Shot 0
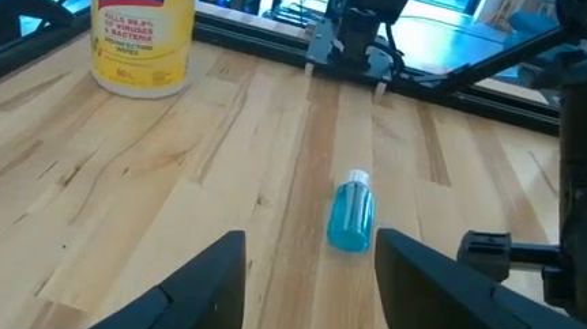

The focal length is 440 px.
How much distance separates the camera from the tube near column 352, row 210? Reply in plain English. From the viewpoint of this photo, the tube near column 352, row 210 is 0.372 metres away.
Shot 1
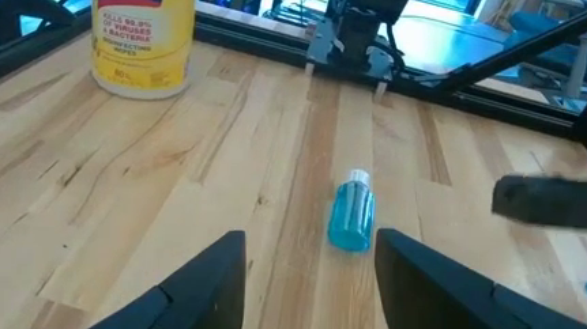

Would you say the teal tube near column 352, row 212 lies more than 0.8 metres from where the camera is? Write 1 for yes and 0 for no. 0
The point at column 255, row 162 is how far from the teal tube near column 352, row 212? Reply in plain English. The teal tube near column 352, row 212 and the point at column 255, row 162 are 0.113 metres apart.
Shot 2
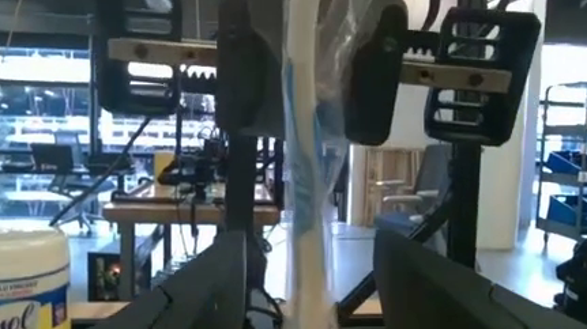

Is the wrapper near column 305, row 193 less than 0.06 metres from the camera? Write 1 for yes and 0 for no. 0
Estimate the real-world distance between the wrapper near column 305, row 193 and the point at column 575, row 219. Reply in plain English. Between the wrapper near column 305, row 193 and the point at column 575, row 219, the distance is 4.682 metres.
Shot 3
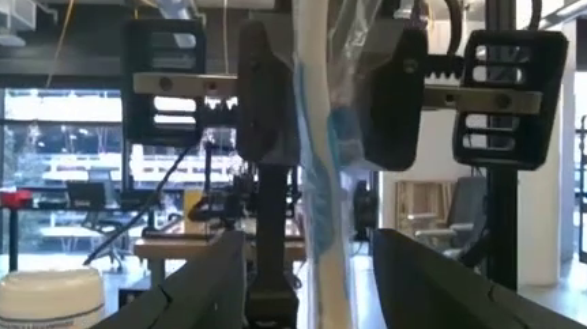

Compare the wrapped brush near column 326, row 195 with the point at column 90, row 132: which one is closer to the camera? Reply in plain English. Looking at the wrapped brush near column 326, row 195 and the point at column 90, row 132, the camera sits closer to the wrapped brush near column 326, row 195.
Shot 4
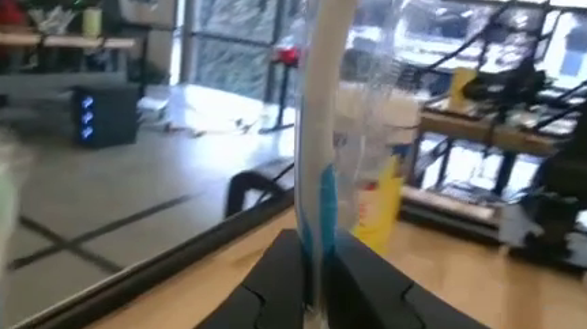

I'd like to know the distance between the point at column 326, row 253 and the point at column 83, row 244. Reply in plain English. In the real scene, the point at column 326, row 253 and the point at column 83, row 244 are separated by 2.394 metres, point to point.
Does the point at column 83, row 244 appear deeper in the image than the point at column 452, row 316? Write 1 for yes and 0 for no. 1
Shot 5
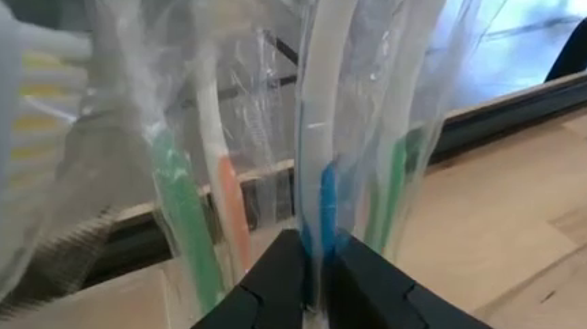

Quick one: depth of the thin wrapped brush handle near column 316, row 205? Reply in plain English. The range from the camera to the thin wrapped brush handle near column 316, row 205 is 0.094 metres.
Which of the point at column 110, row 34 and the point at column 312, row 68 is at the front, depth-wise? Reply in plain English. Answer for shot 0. Checking the point at column 110, row 34 against the point at column 312, row 68, the one with less depth is the point at column 110, row 34.
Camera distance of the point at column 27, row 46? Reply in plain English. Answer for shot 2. The z-distance from the camera to the point at column 27, row 46 is 4.229 metres.
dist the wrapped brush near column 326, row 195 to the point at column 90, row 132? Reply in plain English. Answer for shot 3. From the wrapped brush near column 326, row 195 to the point at column 90, row 132 it is 4.825 metres.
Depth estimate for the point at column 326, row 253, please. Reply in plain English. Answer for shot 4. The point at column 326, row 253 sits 0.091 metres from the camera.
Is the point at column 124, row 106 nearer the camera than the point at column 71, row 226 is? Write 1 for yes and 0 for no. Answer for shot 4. 0
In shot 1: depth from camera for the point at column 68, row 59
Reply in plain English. The distance between the lens and the point at column 68, row 59 is 0.515 metres.
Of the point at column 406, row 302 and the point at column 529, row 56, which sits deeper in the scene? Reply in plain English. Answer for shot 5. Of the point at column 406, row 302 and the point at column 529, row 56, the more remote from the camera is the point at column 529, row 56.
